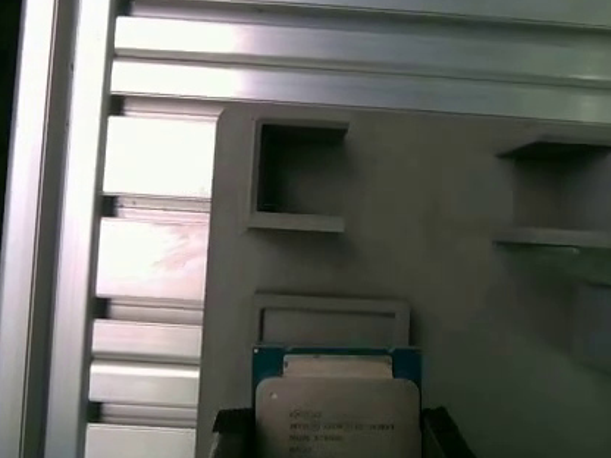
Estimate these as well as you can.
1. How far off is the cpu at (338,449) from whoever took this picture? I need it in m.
About 0.151 m from the camera.
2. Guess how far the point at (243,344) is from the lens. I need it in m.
Around 0.222 m.
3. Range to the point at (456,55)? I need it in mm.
The depth is 231 mm.
